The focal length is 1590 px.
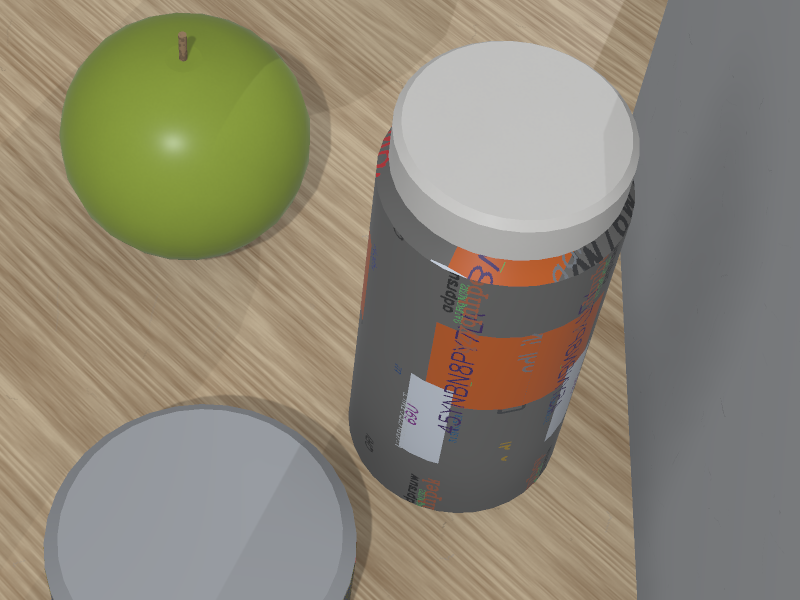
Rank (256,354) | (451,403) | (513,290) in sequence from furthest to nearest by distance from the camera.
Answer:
(256,354) > (451,403) > (513,290)

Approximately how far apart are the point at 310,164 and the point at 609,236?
0.189 metres

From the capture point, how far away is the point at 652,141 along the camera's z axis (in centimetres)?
50.2

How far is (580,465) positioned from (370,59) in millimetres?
178

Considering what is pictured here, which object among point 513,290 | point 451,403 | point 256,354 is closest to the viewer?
point 513,290

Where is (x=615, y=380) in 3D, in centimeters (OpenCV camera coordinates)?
(6.9, 2.6, 51.3)

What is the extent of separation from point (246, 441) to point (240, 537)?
1.17 inches

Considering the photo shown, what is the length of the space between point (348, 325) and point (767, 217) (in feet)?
0.608

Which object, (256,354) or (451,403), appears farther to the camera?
(256,354)

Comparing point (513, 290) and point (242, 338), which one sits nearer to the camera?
point (513, 290)

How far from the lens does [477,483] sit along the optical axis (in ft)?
1.508

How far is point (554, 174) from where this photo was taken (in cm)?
37.1

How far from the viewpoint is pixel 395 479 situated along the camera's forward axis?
1.539ft

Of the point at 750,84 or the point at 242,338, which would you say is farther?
the point at 242,338

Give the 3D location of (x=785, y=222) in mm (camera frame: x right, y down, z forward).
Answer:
(84, -17, 348)

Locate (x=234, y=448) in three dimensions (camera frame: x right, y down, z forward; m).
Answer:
(-0.047, 0.042, 0.447)

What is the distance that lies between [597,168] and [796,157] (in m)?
0.049

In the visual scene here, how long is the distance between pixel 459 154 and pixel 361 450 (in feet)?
0.441

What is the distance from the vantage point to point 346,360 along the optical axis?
1.668 ft

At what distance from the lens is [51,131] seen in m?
0.551

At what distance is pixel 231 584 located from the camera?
0.424 m

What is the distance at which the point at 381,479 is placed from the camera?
476 mm

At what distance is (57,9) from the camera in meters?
0.583
